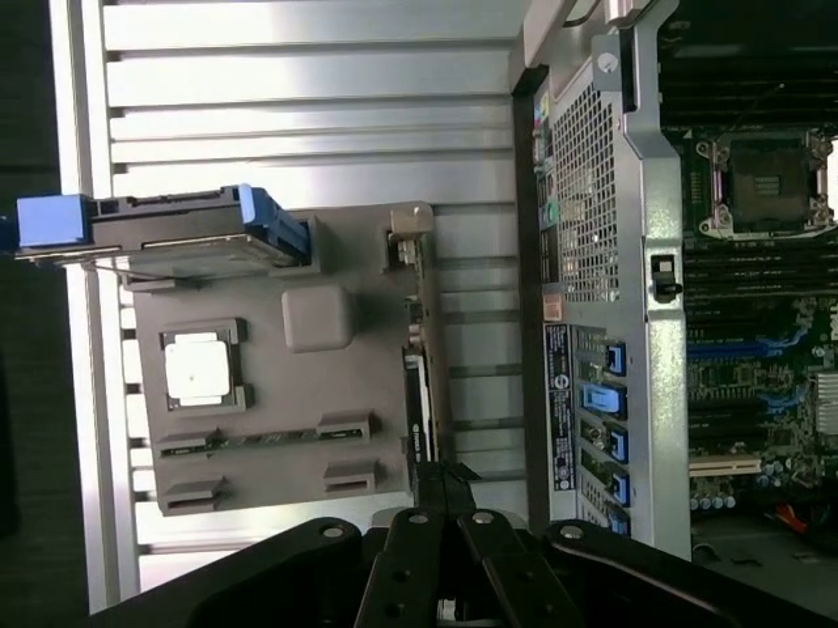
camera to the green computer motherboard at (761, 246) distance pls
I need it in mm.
365

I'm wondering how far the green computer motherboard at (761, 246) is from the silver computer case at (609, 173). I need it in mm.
198

